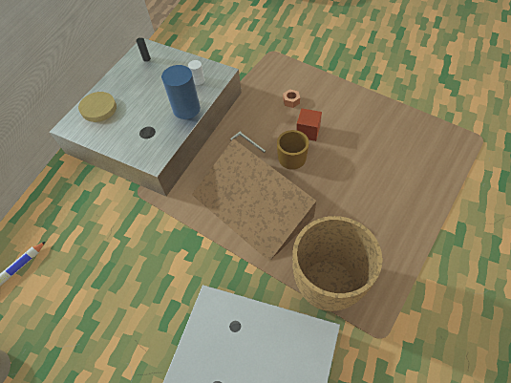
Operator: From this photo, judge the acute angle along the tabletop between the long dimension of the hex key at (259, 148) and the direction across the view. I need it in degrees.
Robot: 45 deg
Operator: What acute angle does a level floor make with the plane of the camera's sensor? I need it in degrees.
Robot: 34 deg
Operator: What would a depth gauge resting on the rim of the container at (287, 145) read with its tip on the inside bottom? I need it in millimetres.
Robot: 26 mm
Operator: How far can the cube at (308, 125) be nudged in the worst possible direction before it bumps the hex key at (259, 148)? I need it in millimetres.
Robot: 41 mm
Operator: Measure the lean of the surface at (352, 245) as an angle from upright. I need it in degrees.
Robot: 7 deg
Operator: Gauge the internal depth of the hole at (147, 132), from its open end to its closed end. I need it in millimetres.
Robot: 13 mm
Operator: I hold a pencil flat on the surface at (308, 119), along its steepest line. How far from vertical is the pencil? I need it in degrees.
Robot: 89 deg
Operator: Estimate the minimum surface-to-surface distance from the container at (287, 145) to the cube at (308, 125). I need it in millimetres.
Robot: 13 mm
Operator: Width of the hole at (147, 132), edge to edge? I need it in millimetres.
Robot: 17 mm
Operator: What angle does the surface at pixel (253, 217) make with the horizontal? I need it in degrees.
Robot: 26 deg
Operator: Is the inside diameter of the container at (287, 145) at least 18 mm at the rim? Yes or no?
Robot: yes
